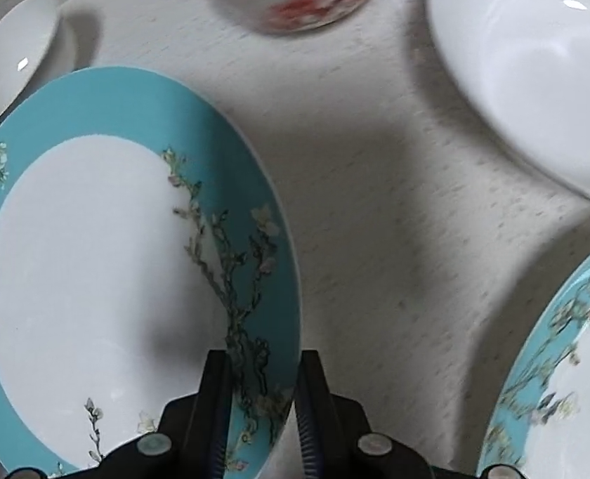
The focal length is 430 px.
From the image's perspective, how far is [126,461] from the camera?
0.218ft

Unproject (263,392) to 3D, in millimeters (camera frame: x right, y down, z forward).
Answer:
(-9, 44, 118)

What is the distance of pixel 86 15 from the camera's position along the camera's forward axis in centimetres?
30.8

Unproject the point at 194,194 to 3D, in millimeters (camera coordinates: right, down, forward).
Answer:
(-33, -15, 136)

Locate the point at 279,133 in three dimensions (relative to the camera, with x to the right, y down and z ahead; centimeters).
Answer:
(-0.8, -5.7, 22.7)

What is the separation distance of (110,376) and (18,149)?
108 mm

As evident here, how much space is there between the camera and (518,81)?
0.637ft

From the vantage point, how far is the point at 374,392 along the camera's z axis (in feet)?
0.615

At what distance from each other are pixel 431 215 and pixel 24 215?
7.43 inches

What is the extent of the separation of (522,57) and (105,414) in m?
0.268

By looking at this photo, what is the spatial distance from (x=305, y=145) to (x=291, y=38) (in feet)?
0.240

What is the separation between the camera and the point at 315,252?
209mm

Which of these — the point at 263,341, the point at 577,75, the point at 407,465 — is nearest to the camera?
the point at 407,465

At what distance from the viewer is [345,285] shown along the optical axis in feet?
0.661

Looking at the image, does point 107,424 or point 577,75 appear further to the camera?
point 577,75

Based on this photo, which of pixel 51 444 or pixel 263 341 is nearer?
pixel 263 341

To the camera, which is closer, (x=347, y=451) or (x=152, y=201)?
(x=347, y=451)

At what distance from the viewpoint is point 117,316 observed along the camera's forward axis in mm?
154

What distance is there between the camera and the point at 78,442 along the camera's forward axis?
15.3cm

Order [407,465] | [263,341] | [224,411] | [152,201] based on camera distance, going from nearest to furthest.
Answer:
[407,465]
[224,411]
[263,341]
[152,201]

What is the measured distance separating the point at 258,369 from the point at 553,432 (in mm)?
147

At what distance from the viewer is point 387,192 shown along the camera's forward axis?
20.4 centimetres
